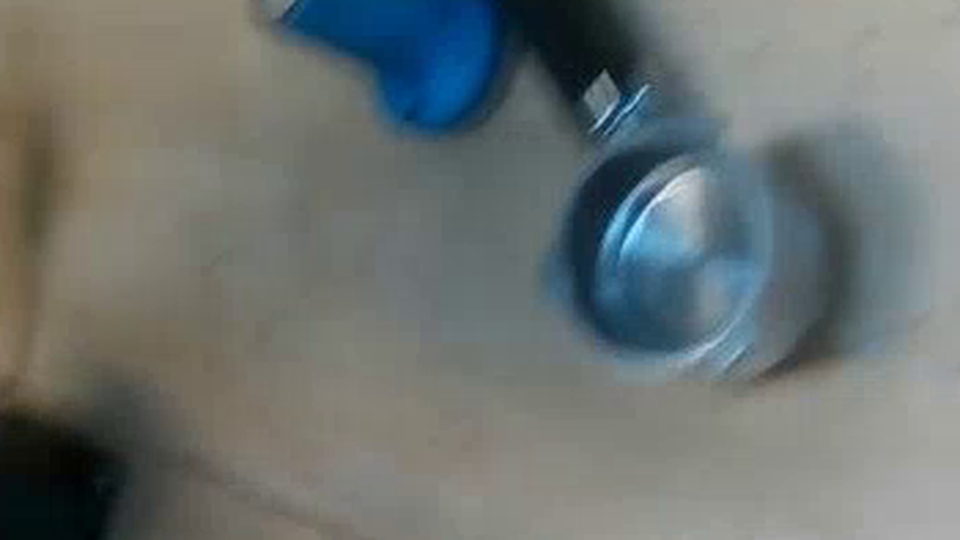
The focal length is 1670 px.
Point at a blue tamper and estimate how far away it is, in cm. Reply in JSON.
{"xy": [393, 34], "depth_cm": 46.8}
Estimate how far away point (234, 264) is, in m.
0.560
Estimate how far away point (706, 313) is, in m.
0.396
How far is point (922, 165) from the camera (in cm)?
38.6
